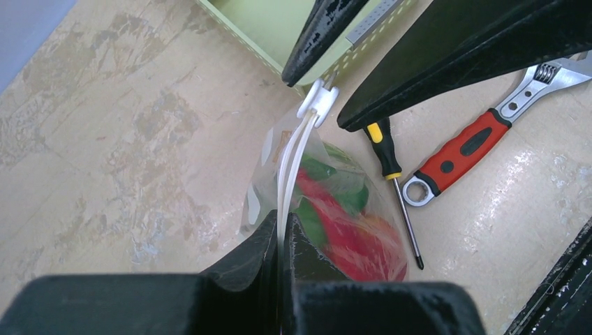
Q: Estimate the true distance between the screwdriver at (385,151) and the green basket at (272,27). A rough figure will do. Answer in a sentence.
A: That's roughly 22 centimetres.
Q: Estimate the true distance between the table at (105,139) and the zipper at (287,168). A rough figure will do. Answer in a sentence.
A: That's roughly 39 centimetres.
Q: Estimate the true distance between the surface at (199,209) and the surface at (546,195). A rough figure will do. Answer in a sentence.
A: That's roughly 38 centimetres.
